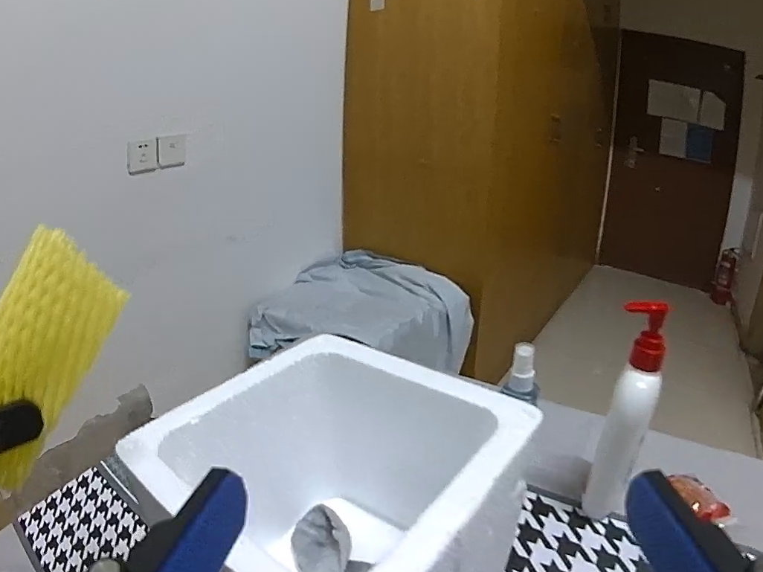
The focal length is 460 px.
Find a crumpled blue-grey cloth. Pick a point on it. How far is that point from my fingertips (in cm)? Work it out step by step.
Where the fingertips would meet: pixel (438, 466), depth: about 12.9 cm
Crumpled blue-grey cloth: pixel (361, 312), depth: about 133.8 cm
Ahead = object depth - fingertip depth = 133.8 - 12.9 = 120.9 cm
Right of the fingertips: about -22.0 cm
Down from the fingertips: about -12.2 cm
Total distance = sqrt(ahead^2 + right^2 + down^2) = sqrt(120.9^2 + (-22.0)^2 + (-12.2)^2) = 123.5 cm
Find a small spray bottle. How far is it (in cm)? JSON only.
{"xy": [520, 375], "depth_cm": 40.5}
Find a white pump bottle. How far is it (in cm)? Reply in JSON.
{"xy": [628, 423], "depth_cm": 33.2}
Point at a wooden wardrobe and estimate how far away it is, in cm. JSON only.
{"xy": [435, 96], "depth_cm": 132.1}
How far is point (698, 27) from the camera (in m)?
2.501
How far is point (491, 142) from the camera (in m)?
1.305
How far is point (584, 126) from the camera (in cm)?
232.9
